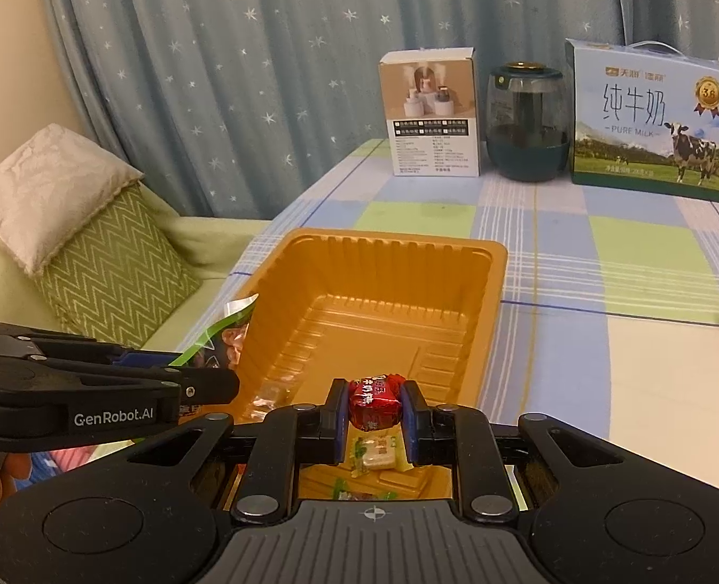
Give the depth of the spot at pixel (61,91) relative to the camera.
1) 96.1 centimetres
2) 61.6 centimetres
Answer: 1
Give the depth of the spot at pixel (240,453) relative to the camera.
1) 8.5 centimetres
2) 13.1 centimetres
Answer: 1
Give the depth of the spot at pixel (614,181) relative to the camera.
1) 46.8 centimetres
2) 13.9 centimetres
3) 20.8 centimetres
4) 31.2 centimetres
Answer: 1
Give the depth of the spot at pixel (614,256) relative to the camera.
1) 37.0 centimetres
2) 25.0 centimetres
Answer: 1
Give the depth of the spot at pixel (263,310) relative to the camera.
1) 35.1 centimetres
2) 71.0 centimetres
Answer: 1
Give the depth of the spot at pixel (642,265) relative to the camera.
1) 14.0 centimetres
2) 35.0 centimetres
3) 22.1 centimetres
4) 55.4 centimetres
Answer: 2
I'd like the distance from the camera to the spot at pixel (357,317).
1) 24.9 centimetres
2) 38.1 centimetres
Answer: 2
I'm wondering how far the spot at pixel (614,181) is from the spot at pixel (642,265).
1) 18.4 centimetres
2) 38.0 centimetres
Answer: 1
